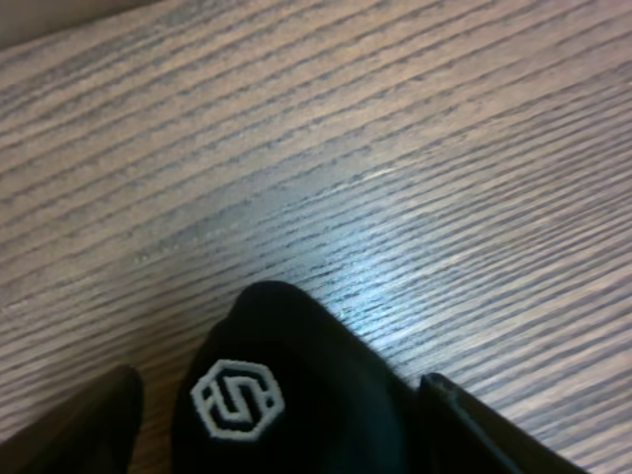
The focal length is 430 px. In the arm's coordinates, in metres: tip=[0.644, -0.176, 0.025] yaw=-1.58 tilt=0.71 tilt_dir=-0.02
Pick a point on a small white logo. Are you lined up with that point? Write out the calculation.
Small white logo: pixel (246, 408)
Spot straight below the gripper: (277, 389)
Error right in the image ≈ -0.007 m
Error up in the image ≈ -0.003 m
Image right, in the arm's axes = (cos(yaw), sin(yaw)) = (cos(-1.58), sin(-1.58)) = (-0.009, -1.000)
Image up, in the arm's axes = (-sin(yaw), cos(yaw)) = (1.000, -0.009)
Move = error right × image right + error up × image up = -0.007 × (-0.009, -1.000) + (-0.003) × (1.000, -0.009) = (-0.003, 0.007) m
Goal = tip + move = (0.644, -0.176) + (-0.003, 0.007) = (0.641, -0.169) m
Length of the move = √((-0.003)² + 0.007²) = 0.008 m
Lined up (within 0.02 m)? 0.008 < 0.02, so yes
